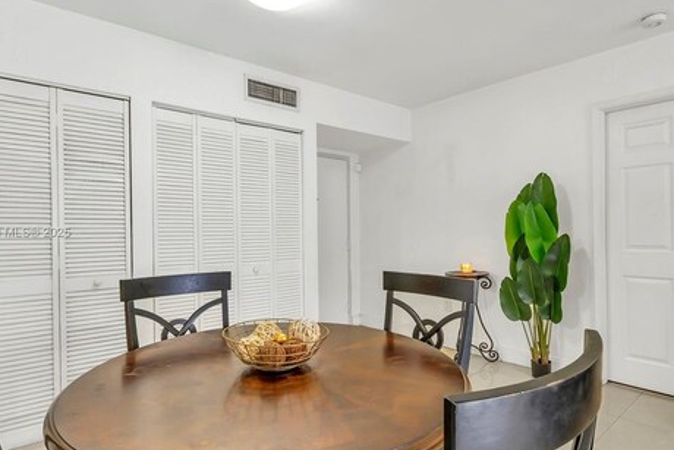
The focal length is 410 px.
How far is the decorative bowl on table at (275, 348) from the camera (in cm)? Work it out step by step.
Edge pixels: (222, 335), (328, 335)
Real size ≈ 29.7 cm
Size in pixels = 328 - 222 = 106 px
Depth = focal length × real size / size in pixels = 410 × 29.7 / 106 = 114.9 cm
